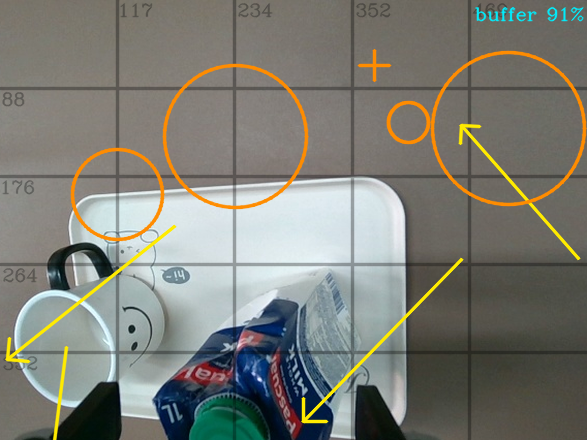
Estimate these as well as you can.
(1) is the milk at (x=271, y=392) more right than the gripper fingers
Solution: yes
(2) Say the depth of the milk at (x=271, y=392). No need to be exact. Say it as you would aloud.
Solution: sixteen centimetres
